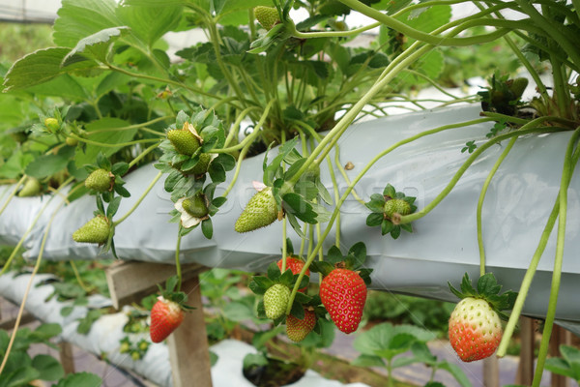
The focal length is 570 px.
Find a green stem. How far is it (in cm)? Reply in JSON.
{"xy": [557, 260], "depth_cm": 35.1}
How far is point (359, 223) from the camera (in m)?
0.469
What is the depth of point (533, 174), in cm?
41.8
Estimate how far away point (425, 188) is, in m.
0.451
